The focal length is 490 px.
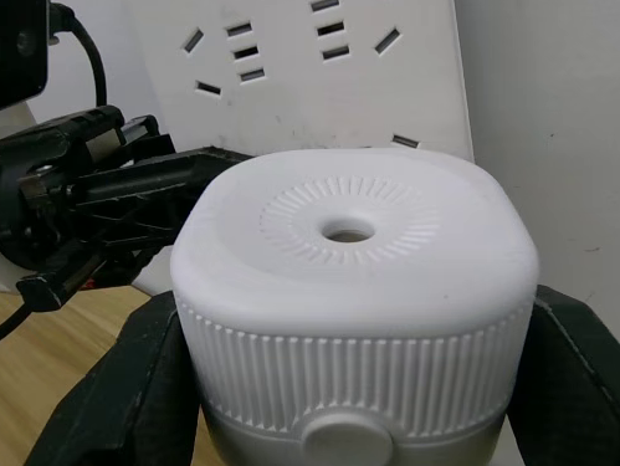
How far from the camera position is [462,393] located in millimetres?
66

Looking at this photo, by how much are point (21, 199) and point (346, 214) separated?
118 mm

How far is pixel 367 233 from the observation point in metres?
0.084

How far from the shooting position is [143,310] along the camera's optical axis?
82mm

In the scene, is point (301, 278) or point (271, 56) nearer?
point (301, 278)

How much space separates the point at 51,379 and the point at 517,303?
46.3cm

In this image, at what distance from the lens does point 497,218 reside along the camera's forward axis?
7.9 centimetres

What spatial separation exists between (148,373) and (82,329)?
18.21 inches

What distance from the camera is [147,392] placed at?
64 mm

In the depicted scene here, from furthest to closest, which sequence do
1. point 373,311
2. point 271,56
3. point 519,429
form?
point 271,56, point 519,429, point 373,311

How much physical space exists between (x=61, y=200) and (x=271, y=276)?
0.360ft

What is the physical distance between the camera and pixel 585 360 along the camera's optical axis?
6.6 centimetres

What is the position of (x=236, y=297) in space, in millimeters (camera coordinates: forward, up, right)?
(64, -9, -10)

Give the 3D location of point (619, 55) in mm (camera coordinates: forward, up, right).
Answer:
(166, 61, 106)

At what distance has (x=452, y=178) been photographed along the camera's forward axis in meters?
0.092

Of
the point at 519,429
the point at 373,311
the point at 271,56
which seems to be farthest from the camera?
the point at 271,56

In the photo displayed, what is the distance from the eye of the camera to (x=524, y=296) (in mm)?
66

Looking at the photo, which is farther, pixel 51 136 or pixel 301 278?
pixel 51 136

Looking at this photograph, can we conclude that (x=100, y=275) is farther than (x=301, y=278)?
Yes

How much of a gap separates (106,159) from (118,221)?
28 millimetres

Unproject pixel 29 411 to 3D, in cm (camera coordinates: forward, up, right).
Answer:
(40.1, -15.2, -23.8)

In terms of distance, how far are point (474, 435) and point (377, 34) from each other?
0.098 metres

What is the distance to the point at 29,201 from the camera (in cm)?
15.0
